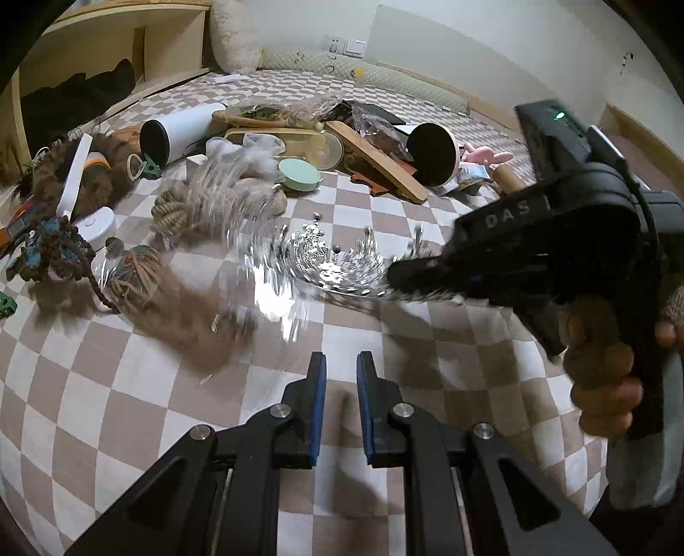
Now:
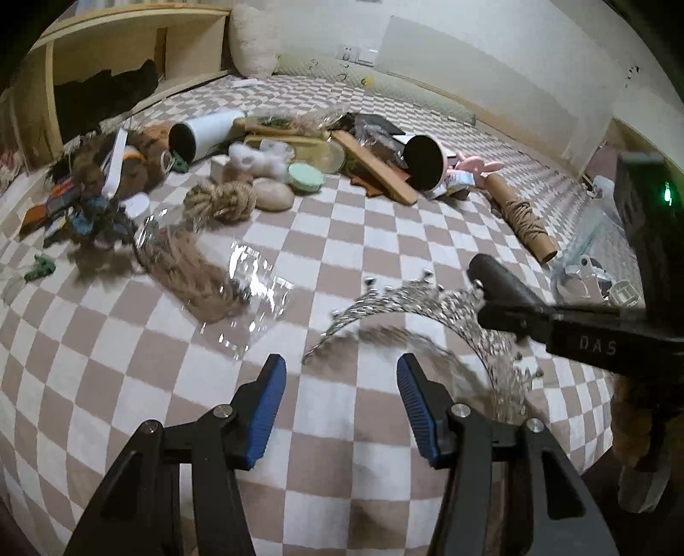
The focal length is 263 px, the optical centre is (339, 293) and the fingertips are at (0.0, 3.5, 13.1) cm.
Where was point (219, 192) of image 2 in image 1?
[197, 198]
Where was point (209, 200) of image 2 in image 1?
[183, 209]
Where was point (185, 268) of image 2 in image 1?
[162, 303]
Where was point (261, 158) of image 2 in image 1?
[245, 154]
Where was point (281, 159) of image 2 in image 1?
[270, 154]
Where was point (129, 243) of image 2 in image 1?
[84, 276]
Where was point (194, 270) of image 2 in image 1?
[174, 303]
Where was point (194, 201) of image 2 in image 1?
[164, 211]
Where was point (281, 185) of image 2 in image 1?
[270, 186]
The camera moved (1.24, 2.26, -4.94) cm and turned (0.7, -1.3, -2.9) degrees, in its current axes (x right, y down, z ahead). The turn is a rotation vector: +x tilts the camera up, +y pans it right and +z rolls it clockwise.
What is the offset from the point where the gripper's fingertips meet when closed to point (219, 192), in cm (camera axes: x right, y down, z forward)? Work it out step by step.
In image 1: (197, 198)
Lens distortion: too large to triangulate
Depth by eye ~ 22.2 cm
Right of the camera ~ -11.5 cm
Down from the camera ~ -9.8 cm
From the fingertips = (right, down, depth) - fingertips = (-11.5, -9.8, 22.2) - (0.0, 3.5, 13.1) = (-11.5, -13.3, 9.1) cm
Between the fingers? no
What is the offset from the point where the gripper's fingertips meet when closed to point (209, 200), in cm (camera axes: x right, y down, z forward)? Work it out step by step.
In image 1: (183, 209)
Lens distortion: too large to triangulate
Depth by eye ~ 21.8 cm
Right of the camera ~ -12.4 cm
Down from the camera ~ -8.9 cm
From the fingertips = (right, down, depth) - fingertips = (-12.4, -8.9, 21.8) - (0.0, 3.5, 13.1) = (-12.4, -12.4, 8.7) cm
Between the fingers? no
